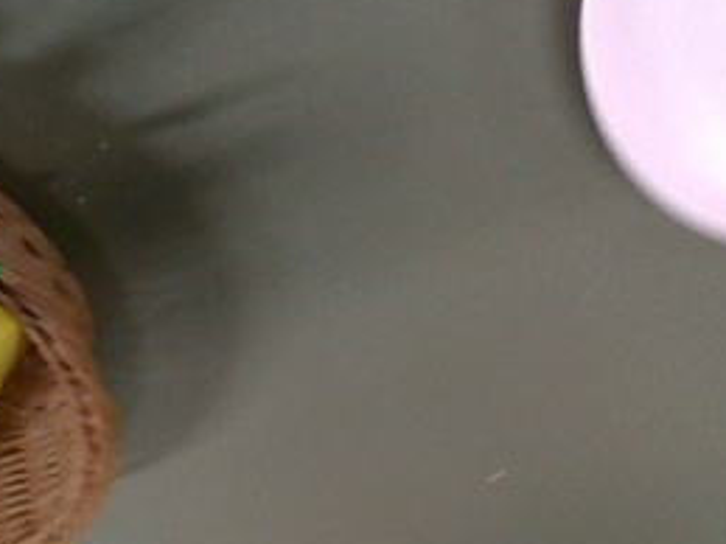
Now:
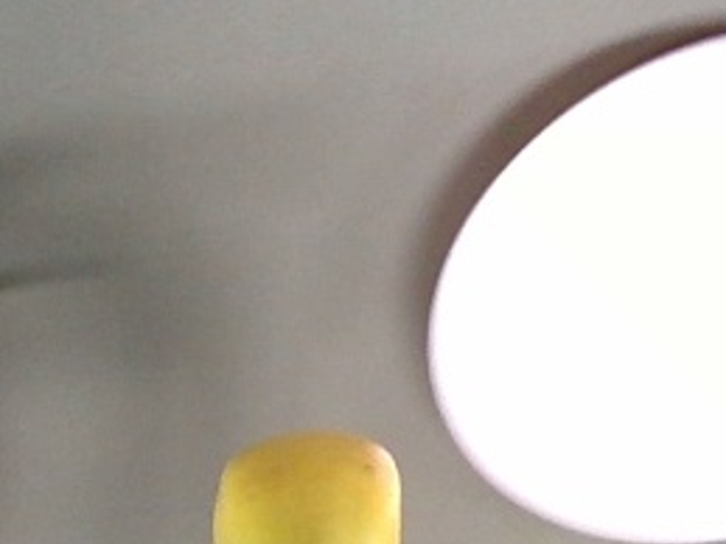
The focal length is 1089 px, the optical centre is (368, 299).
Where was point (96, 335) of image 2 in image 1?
[290, 141]
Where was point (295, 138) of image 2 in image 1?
out of view
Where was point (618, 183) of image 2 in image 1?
out of view
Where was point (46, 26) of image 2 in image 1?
out of view
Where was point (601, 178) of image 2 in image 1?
out of view
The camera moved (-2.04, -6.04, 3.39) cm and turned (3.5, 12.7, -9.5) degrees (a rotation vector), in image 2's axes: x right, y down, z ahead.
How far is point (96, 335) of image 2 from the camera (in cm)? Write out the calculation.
In image 1: (290, 141)
Lens distortion: small
With the camera's turn undone = (290, 141) rotated by (-3.5, -12.7, 9.5) degrees = (65, 172)
Shift in y = 172 - 335 = -163 px
Pixels from centre = 172 - 299 = -127 px
Depth = (focal length * move down - pixels from centre * move ahead) / shift = (1089 * (-6.04) - (-127) * 3.39) / (-163) = (-6577.56 - (-430.53)) / (-163) = -6147.03 / (-163) = 37.7 cm
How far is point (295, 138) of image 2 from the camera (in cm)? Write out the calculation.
In image 1: out of view, so can't triangulate
Estimated depth ≈ 33.5 cm
